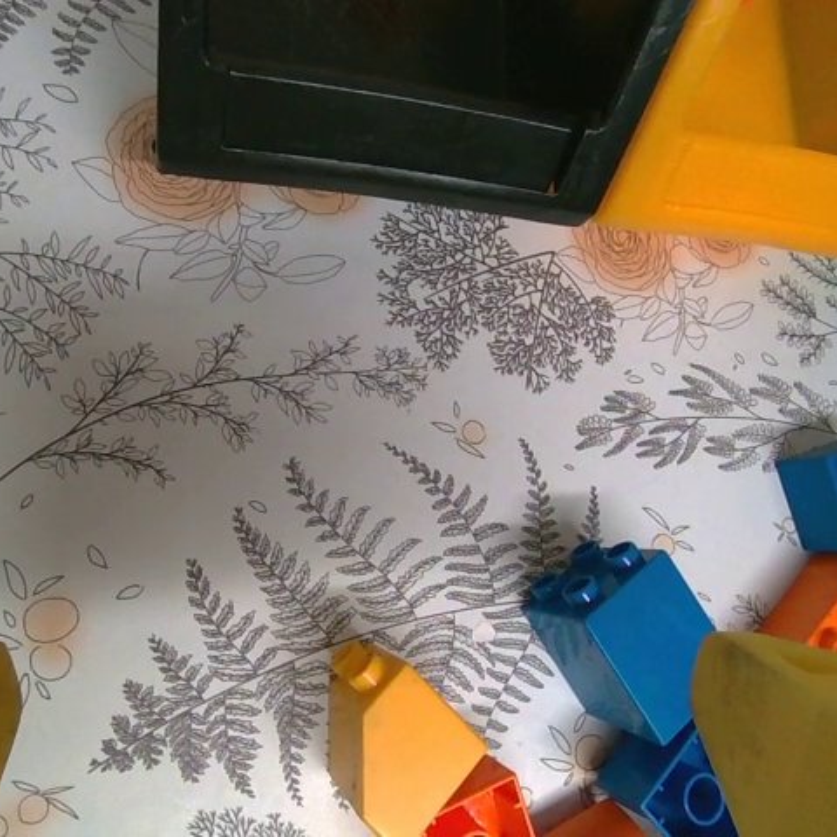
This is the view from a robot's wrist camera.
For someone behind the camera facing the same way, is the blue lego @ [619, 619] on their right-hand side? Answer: yes
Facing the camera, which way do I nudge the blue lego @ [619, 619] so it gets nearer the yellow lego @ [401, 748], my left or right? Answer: right
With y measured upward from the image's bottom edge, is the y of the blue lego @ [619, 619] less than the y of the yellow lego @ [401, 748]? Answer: no
